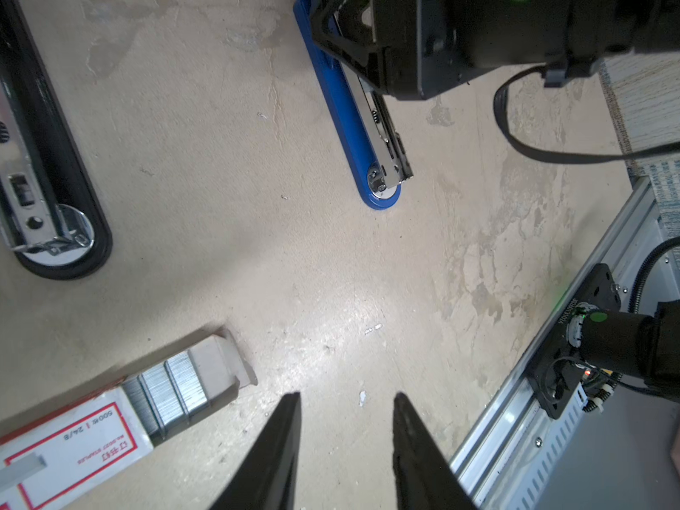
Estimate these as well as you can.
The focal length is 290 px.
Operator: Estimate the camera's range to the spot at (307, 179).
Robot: 20.6 cm
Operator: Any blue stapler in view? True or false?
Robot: true
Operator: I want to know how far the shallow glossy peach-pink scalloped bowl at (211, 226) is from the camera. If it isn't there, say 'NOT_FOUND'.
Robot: NOT_FOUND
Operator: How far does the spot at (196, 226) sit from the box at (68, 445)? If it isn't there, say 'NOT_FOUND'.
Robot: 11.6 cm
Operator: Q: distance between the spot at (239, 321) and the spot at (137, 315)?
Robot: 5.5 cm
